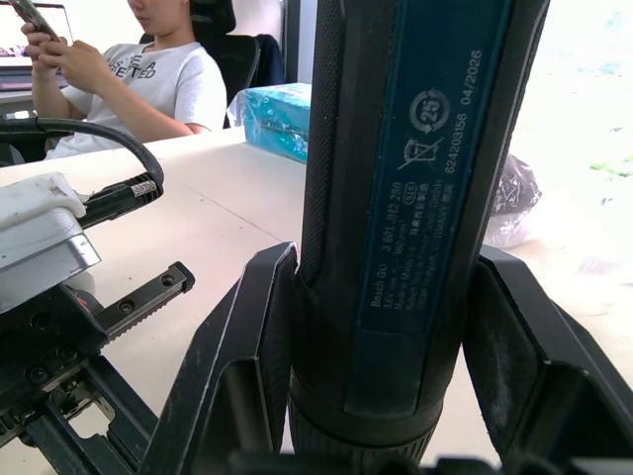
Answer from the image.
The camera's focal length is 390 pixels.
* **the surface at [419, 444] distance from the white shirt at [130, 69]:** 43.8 in
* **further back: the surface at [419, 444] or the white shirt at [130, 69]:** the white shirt at [130, 69]
* **distance from camera to the surface at [553, 271]:** 14.4 in
* **camera depth of the surface at [363, 456]:** 3.3 in
* **deeper of the surface at [323, 254] and the surface at [51, 48]:** the surface at [51, 48]
* **the surface at [340, 389] z distance from camera:** 3.2 in
* **distance from camera to the surface at [370, 306]:** 2.8 in
* **the surface at [51, 48] / the surface at [340, 389] distance:** 38.8 in
